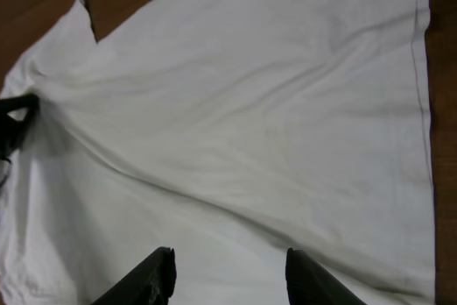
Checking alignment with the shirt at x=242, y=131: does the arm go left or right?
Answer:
right
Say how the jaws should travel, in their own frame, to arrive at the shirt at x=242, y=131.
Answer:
right by 1.2 cm, then down by 3.5 cm, then forward by 22.8 cm
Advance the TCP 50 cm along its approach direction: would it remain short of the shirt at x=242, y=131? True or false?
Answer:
false
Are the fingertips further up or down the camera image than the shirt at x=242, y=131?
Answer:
down
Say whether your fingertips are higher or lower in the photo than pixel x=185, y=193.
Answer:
lower
